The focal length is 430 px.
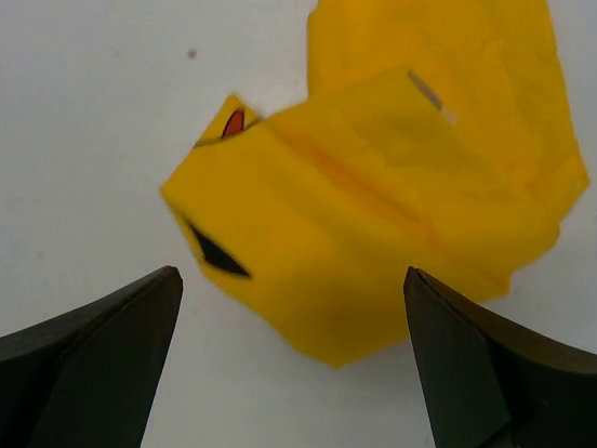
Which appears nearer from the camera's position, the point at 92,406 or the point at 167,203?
the point at 92,406

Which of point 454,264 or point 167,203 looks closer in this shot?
point 454,264

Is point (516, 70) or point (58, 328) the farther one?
point (516, 70)

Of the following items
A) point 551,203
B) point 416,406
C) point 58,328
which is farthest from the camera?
point 416,406

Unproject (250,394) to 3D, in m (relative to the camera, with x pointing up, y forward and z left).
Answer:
(-0.122, 0.300, 0.034)

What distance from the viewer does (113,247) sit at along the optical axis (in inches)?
12.09

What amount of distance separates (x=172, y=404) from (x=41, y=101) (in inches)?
9.38

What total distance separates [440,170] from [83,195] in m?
0.24

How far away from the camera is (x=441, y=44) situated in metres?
0.25

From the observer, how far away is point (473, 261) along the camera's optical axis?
0.798 ft

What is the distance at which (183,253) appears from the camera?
0.30 m

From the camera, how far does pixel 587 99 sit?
0.26 m

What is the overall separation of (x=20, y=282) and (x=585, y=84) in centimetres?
41.3

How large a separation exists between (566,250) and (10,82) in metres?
0.40

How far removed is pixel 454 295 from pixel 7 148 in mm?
332

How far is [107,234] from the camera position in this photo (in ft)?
1.01

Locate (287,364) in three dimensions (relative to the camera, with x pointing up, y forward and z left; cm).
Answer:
(-9.8, 29.4, 0.8)

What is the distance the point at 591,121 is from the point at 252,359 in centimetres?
26.9

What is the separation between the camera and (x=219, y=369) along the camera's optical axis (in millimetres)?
302

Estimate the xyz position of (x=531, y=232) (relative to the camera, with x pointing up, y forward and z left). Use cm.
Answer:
(-0.5, 23.4, -13.1)

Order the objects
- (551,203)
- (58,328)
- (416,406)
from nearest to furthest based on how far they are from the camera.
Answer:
(58,328), (551,203), (416,406)

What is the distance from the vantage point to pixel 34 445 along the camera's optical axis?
0.237ft

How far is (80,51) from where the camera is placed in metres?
0.30
